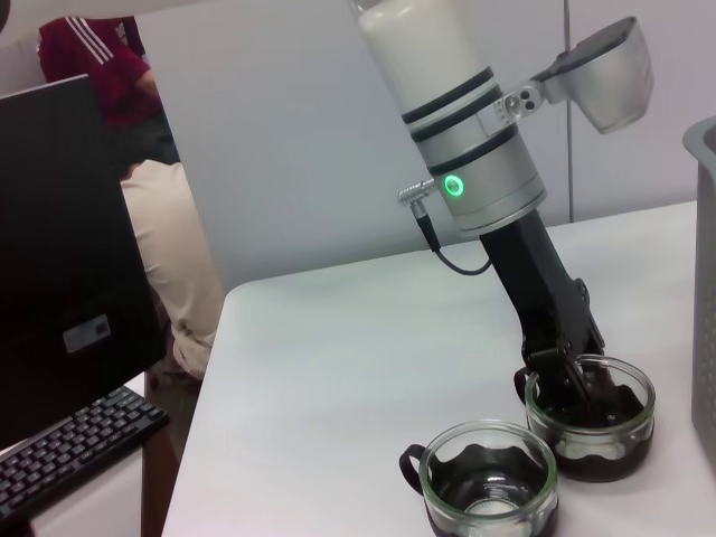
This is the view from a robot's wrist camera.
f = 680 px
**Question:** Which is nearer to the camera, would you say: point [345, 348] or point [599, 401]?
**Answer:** point [599, 401]

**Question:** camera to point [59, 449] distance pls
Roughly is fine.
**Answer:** 81 centimetres

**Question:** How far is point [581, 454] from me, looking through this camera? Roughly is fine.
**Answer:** 40 centimetres

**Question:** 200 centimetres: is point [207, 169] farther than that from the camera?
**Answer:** no

